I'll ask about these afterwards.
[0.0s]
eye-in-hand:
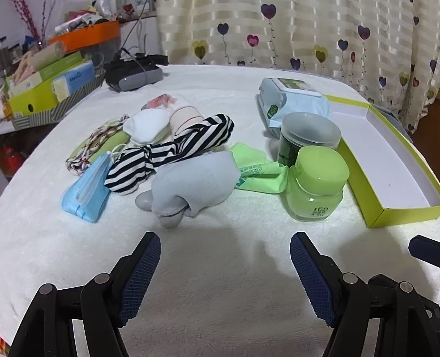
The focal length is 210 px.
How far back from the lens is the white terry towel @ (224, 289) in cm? 15.0 centimetres
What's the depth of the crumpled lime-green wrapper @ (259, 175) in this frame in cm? 21.3 centimetres
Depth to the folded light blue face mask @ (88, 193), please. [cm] 18.4 centimetres
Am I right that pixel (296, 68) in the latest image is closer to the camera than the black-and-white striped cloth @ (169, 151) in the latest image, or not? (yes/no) No
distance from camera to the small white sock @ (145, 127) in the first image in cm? 25.8 centimetres
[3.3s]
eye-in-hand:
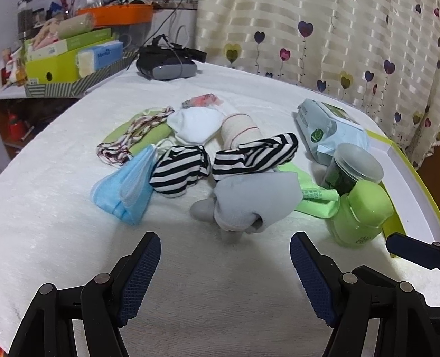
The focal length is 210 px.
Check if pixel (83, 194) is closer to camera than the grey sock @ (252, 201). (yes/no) No
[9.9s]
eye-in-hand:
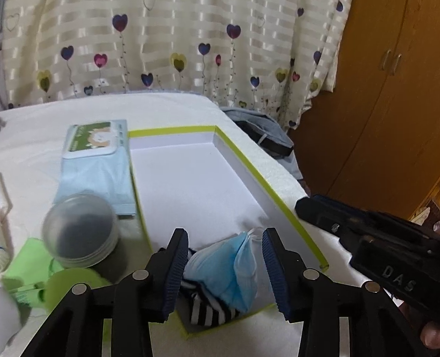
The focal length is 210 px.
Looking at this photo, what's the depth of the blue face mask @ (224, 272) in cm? 14.8 centimetres
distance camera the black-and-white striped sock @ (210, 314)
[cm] 14.1 centimetres
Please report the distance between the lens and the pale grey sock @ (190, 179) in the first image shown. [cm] 17.7 centimetres
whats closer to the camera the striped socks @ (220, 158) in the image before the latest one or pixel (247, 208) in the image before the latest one Pixel (247, 208) in the image before the latest one
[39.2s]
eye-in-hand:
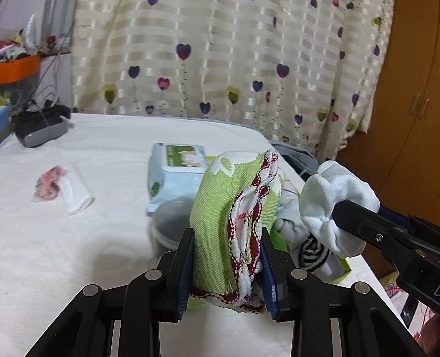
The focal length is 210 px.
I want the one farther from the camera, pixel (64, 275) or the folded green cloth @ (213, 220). Pixel (64, 275)
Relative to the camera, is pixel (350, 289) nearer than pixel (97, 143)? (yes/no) Yes
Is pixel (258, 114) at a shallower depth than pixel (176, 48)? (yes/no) No
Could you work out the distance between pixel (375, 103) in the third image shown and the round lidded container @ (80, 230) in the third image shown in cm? 98.1 centimetres
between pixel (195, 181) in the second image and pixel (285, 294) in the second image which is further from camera Pixel (195, 181) in the second image
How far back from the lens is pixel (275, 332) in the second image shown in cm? 12.5 centimetres
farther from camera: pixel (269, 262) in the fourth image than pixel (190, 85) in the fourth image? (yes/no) No
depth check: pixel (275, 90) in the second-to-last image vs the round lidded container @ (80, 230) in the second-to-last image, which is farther Pixel (275, 90) in the second-to-last image
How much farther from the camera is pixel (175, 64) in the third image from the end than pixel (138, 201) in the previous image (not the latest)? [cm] 23.2 centimetres
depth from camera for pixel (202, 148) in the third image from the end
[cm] 23.2 centimetres
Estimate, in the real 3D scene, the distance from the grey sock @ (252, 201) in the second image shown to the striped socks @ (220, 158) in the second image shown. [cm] 5.3 centimetres
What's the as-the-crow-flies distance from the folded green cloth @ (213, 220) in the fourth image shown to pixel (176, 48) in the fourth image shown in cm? 75.5 centimetres
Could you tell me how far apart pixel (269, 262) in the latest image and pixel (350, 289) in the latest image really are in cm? 3.7 centimetres
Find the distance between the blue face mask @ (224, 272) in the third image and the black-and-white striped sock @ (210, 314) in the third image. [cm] 3.7 centimetres
